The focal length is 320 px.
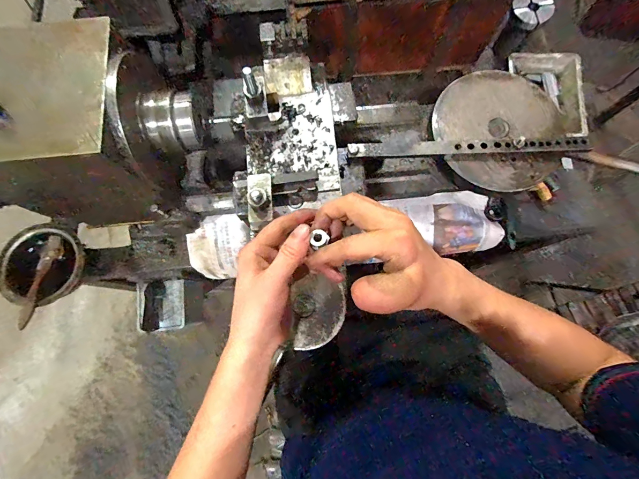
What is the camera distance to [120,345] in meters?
1.24

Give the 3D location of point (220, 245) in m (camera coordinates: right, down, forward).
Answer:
(-0.174, 0.010, 0.568)

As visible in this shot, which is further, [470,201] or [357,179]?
[470,201]

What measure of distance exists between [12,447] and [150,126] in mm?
1684

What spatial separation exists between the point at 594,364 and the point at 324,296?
27.1cm

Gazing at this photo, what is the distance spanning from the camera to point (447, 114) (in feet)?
1.55

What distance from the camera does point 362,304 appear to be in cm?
26.1

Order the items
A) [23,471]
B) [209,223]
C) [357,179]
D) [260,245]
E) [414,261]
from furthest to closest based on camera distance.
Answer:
[23,471] > [209,223] > [357,179] > [260,245] > [414,261]

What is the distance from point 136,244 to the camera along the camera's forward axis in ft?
1.94

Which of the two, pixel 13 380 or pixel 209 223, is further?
pixel 13 380

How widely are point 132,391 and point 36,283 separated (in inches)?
35.72

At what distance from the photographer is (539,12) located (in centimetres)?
58.0

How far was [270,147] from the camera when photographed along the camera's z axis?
15.94 inches

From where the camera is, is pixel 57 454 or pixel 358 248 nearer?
pixel 358 248

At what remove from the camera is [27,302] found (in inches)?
20.32

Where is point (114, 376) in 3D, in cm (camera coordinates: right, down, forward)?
(-79.4, 53.3, 125.9)

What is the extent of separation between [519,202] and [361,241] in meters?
0.49

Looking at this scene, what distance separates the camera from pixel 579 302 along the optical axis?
634mm

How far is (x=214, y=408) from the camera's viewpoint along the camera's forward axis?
282mm

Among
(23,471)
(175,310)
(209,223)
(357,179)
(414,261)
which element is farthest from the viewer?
(23,471)

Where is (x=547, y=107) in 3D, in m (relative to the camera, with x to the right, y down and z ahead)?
(0.333, -0.192, 0.475)

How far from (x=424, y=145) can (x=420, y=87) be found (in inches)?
11.38

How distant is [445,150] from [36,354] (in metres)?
1.76
